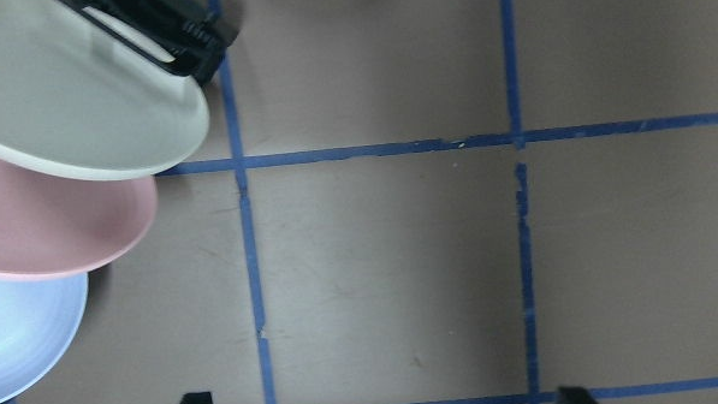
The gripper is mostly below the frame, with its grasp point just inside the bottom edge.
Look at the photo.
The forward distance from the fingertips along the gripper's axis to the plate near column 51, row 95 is 24.4 centimetres.
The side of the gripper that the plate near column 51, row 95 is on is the left.
